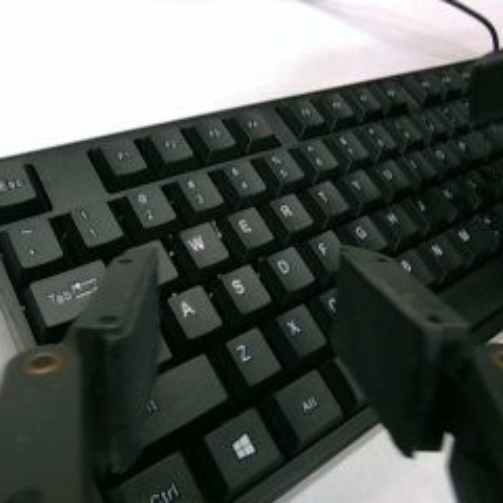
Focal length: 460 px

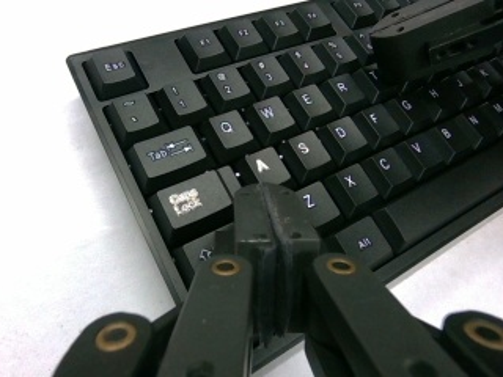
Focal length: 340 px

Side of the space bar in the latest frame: right.
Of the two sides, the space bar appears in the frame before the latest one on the right.
